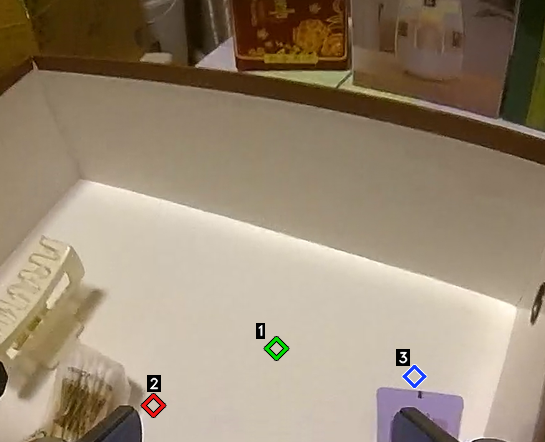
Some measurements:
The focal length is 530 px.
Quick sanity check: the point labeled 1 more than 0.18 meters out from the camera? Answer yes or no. yes
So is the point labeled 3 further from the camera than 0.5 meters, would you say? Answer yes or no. no
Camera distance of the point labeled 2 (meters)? 0.272 meters
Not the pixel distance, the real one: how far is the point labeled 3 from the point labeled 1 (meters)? 0.077 meters
